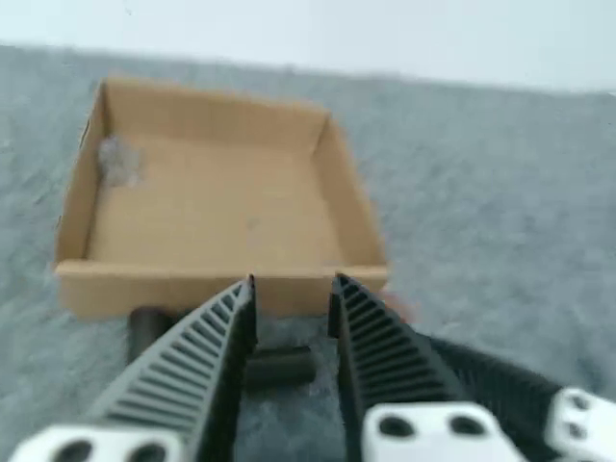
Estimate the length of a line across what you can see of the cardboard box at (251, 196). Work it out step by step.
True size ~ 15.9 cm
Opposite edges: (66, 198), (363, 195)
Size in pixels = sqrt((363 - 66)**2 + (198 - 195)**2) = 297 px
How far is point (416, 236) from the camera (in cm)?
28.5
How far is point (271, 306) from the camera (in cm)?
21.5
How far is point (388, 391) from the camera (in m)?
0.083
